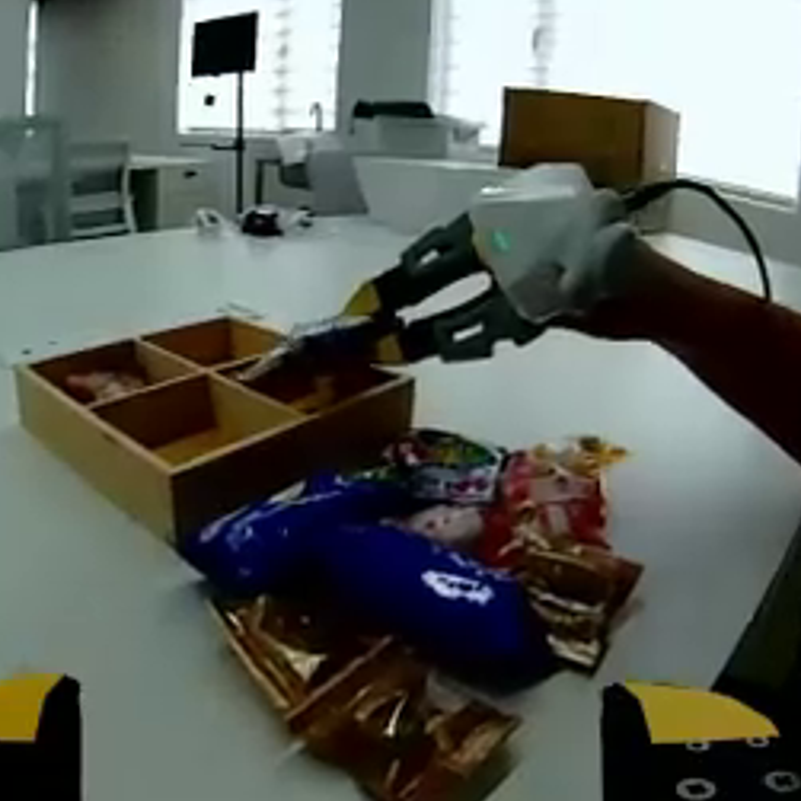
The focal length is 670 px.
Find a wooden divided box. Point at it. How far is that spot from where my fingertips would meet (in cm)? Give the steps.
Where the fingertips would meet: at (317, 633), depth ≈ 12.4 cm
Wooden divided box: at (183, 470), depth ≈ 32.5 cm
Ahead = object depth - fingertip depth = 32.5 - 12.4 = 20.1 cm
Right of the fingertips ≈ -7.1 cm
Down from the fingertips ≈ -0.3 cm
Straight-line distance = sqrt(ahead^2 + right^2 + down^2) = sqrt(20.1^2 + (-7.1)^2 + (-0.3)^2) = 21.3 cm
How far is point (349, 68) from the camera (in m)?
3.242
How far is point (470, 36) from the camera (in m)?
2.737
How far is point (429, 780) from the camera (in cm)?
19.1
